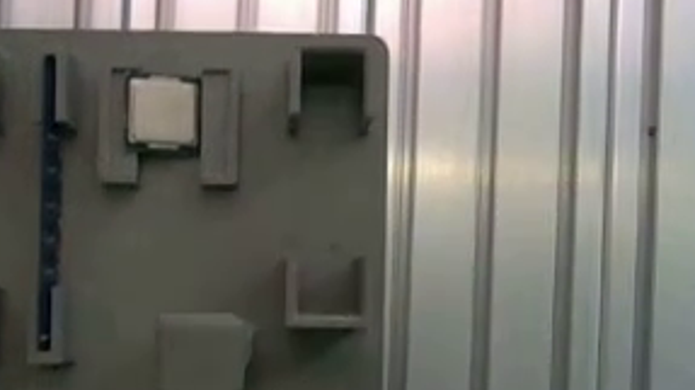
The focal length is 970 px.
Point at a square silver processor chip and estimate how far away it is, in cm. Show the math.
Pixel: (161, 105)
Opposite edges: (162, 78), (162, 148)
Span in pixels = 148 - 78 = 70 px
True span ~ 3.3 cm
Distance = focal length * true span / span in pixels = 970 * 3.3 / 70 = 45.7 cm
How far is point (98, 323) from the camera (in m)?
0.459
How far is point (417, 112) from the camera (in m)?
0.470
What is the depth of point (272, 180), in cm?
45.9
